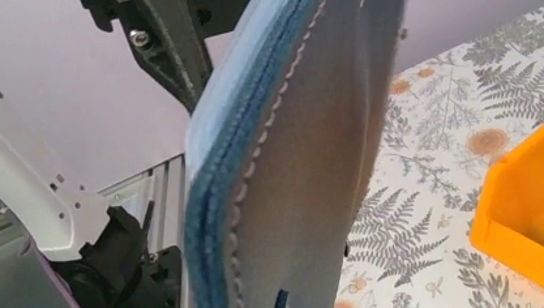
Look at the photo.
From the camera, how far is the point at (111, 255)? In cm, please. 52.2 cm
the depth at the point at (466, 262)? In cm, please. 50.0 cm
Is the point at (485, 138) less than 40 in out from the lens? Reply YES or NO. YES
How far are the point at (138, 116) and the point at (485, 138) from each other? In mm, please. 481 mm
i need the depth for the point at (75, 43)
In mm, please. 749 mm
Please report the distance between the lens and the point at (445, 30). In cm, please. 79.3 cm
